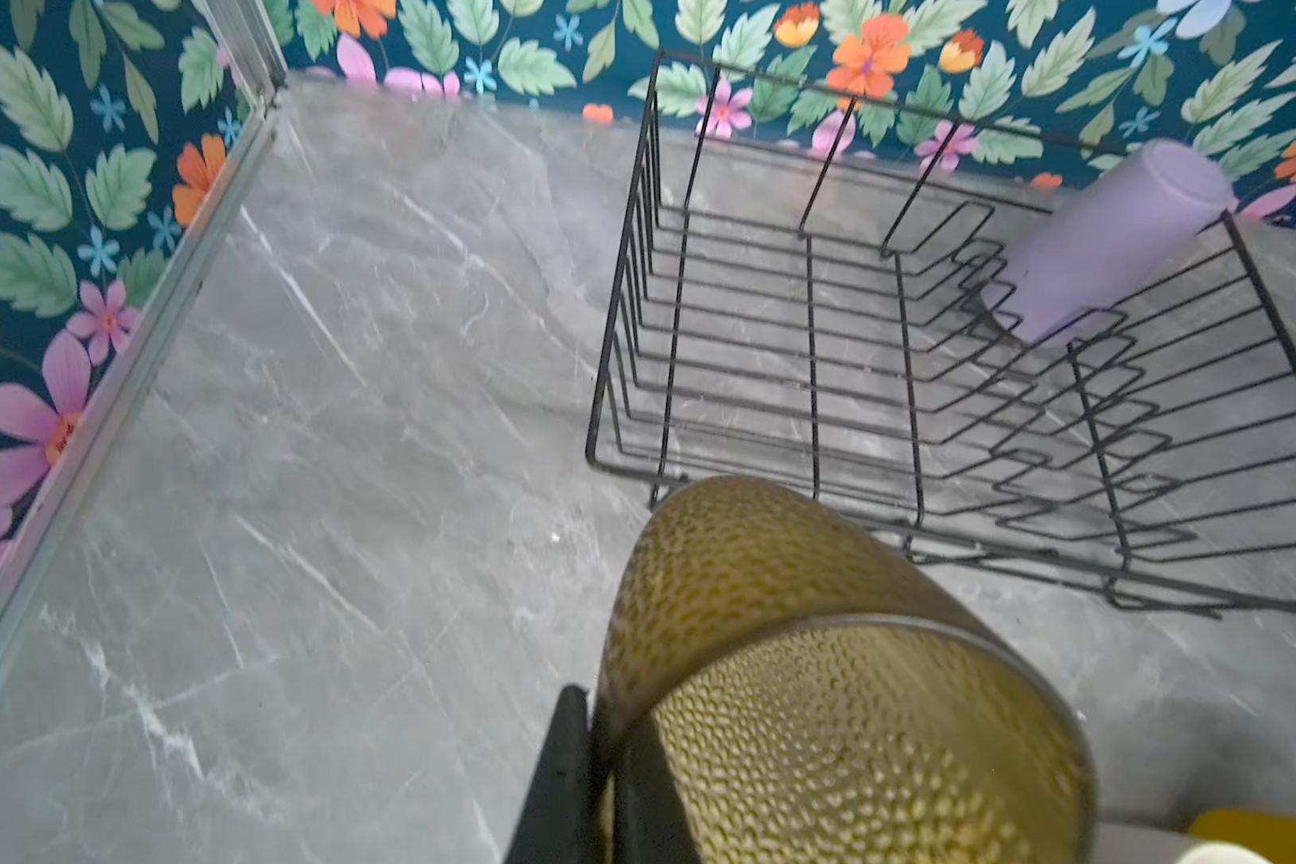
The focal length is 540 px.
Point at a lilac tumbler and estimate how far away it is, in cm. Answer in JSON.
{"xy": [1130, 222], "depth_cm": 35.7}
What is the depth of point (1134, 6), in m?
0.46
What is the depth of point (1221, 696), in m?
0.36
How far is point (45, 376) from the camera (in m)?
0.39
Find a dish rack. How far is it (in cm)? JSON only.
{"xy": [736, 379], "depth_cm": 43.0}
